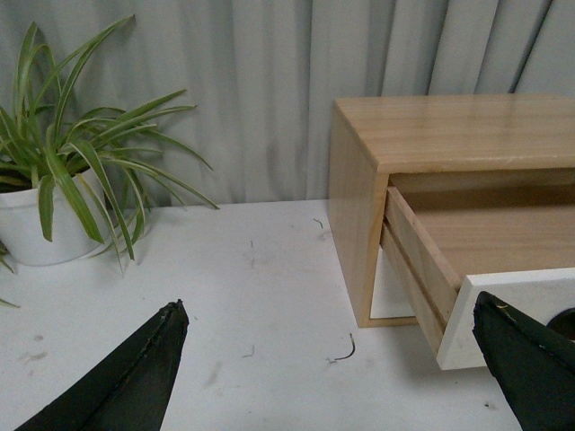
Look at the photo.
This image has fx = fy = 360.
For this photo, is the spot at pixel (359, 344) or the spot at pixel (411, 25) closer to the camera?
the spot at pixel (359, 344)
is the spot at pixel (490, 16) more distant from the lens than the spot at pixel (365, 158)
yes
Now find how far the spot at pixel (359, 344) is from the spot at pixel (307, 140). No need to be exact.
about 0.35 meters
